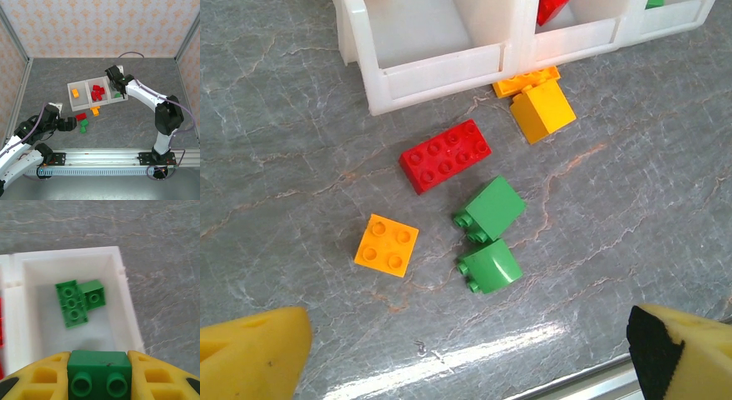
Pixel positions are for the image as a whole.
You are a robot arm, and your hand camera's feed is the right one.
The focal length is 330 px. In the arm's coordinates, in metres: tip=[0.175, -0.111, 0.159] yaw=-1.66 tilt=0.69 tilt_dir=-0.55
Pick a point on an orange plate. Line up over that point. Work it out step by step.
Orange plate: at (386, 244)
Where the gripper would land: (394, 280)
Error right in the image ~ -0.011 m
Error up in the image ~ 0.025 m
Image right, in the arm's axes = (cos(yaw), sin(yaw)) = (cos(-1.66), sin(-1.66)) = (-0.089, -0.996)
Image up, in the arm's axes = (-sin(yaw), cos(yaw)) = (0.996, -0.089)
Move = error right * image right + error up * image up = -0.011 * (-0.089, -0.996) + 0.025 * (0.996, -0.089) = (0.026, 0.009) m
Goal = tip + move = (0.175, -0.111) + (0.026, 0.009) = (0.201, -0.102) m
Distance to move = sqrt(0.026**2 + 0.009**2) = 0.028 m
Already lined up (within 0.02 m)? 0.028 >= 0.02, so no
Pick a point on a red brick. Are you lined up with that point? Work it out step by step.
Red brick: at (445, 156)
Where the gripper would land: (394, 280)
Error right in the image ~ 0.033 m
Error up in the image ~ 0.090 m
Image right, in the arm's axes = (cos(yaw), sin(yaw)) = (cos(-1.66), sin(-1.66)) = (-0.089, -0.996)
Image up, in the arm's axes = (-sin(yaw), cos(yaw)) = (0.996, -0.089)
Move = error right * image right + error up * image up = 0.033 * (-0.089, -0.996) + 0.090 * (0.996, -0.089) = (0.087, -0.041) m
Goal = tip + move = (0.175, -0.111) + (0.087, -0.041) = (0.262, -0.152) m
Distance to move = sqrt(0.087**2 + (-0.041)**2) = 0.096 m
Lined up (within 0.02 m)? 0.096 >= 0.02, so no
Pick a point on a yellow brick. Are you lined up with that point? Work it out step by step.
Yellow brick: at (542, 110)
Where the gripper would land: (394, 280)
Error right in the image ~ 0.109 m
Error up in the image ~ 0.131 m
Image right, in the arm's axes = (cos(yaw), sin(yaw)) = (cos(-1.66), sin(-1.66)) = (-0.089, -0.996)
Image up, in the arm's axes = (-sin(yaw), cos(yaw)) = (0.996, -0.089)
Move = error right * image right + error up * image up = 0.109 * (-0.089, -0.996) + 0.131 * (0.996, -0.089) = (0.121, -0.120) m
Goal = tip + move = (0.175, -0.111) + (0.121, -0.120) = (0.296, -0.231) m
Distance to move = sqrt(0.121**2 + (-0.120)**2) = 0.170 m
Lined up (within 0.02 m)? 0.170 >= 0.02, so no
